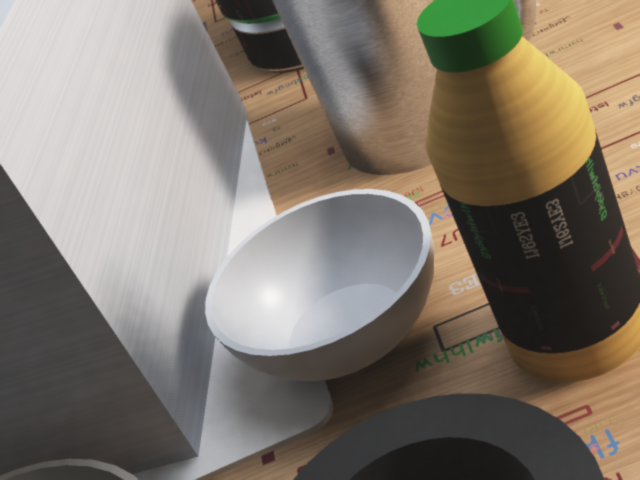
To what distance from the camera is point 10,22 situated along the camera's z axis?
40.8 cm

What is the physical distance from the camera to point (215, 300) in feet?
1.533

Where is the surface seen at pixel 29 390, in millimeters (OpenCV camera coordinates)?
(-108, 56, 434)

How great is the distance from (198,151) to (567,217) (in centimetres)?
23.6

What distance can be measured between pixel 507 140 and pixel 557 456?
3.87 inches

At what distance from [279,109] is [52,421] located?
0.266 m

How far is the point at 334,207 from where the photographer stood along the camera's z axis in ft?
1.609

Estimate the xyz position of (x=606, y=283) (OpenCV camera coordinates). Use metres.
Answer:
(0.096, 0.015, 0.390)

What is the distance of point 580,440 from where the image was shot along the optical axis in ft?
1.177

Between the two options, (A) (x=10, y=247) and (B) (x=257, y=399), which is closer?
(A) (x=10, y=247)

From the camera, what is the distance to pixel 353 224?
1.612 feet

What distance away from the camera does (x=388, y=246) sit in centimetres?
48.4

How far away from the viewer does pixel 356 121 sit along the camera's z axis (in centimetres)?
54.4

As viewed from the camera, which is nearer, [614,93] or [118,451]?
[118,451]

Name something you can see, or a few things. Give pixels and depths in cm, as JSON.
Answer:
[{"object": "bowl", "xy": [324, 285], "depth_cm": 49.5}]

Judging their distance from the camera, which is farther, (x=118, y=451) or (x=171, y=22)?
(x=171, y=22)

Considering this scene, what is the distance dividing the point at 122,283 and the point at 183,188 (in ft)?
0.329

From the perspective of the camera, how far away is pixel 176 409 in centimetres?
44.7
